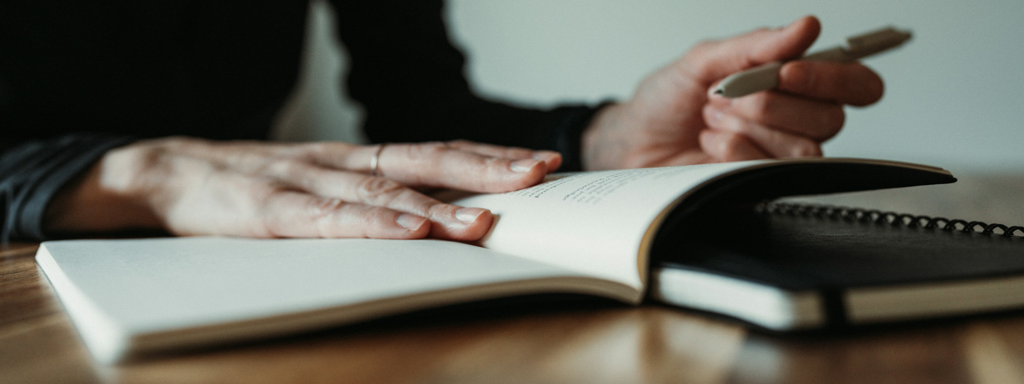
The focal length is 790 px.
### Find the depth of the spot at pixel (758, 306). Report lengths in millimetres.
142mm

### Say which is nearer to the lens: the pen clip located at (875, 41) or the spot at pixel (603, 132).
the pen clip located at (875, 41)

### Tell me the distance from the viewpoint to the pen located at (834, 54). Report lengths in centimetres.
29.7cm

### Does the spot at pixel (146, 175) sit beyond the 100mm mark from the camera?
yes

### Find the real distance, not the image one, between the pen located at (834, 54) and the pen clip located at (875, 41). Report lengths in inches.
0.7in

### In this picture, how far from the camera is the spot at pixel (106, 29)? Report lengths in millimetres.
383mm

